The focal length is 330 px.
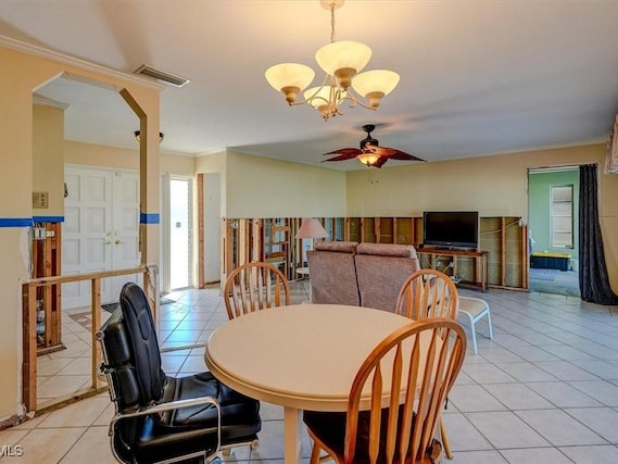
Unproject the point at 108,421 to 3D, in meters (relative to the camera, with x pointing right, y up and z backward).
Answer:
(-1.29, -1.21, -2.08)

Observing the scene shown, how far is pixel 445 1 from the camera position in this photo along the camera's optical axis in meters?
1.74

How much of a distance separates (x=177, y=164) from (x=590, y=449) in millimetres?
5772

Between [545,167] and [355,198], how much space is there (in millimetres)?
3623

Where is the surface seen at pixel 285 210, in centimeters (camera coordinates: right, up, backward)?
(-47, 42, -636)

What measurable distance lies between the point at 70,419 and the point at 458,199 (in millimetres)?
6477

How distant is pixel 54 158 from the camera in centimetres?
318

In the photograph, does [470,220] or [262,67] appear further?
[470,220]

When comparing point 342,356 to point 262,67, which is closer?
point 342,356

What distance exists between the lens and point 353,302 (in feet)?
11.5

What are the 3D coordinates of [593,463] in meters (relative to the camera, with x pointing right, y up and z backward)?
(1.47, -1.20, -1.78)

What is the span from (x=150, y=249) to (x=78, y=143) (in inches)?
117

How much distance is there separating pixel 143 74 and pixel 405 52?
6.31 ft

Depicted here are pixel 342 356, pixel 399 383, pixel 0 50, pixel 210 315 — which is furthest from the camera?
pixel 210 315

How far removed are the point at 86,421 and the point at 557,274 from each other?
8.87 meters

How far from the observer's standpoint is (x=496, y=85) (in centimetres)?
288

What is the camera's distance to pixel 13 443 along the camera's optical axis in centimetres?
184

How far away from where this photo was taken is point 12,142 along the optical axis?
2.00 m

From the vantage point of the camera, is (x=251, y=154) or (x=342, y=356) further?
(x=251, y=154)

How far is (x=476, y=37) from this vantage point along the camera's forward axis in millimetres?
2100

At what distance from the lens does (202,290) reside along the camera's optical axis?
18.6 feet

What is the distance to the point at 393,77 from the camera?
6.08 feet

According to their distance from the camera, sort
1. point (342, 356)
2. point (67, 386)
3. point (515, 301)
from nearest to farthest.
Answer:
1. point (342, 356)
2. point (67, 386)
3. point (515, 301)
